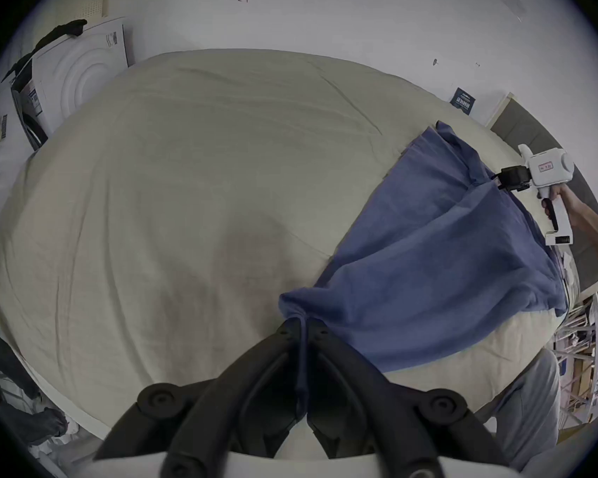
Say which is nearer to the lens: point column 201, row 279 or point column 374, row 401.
Point column 374, row 401
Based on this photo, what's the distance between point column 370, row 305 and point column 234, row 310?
10.4 centimetres
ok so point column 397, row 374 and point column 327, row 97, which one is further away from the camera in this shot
Point column 327, row 97
